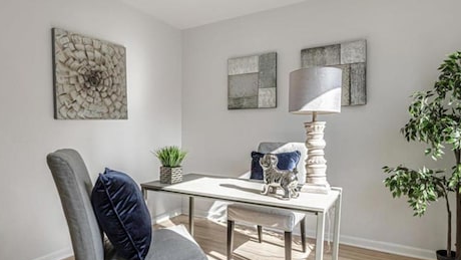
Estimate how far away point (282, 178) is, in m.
1.759
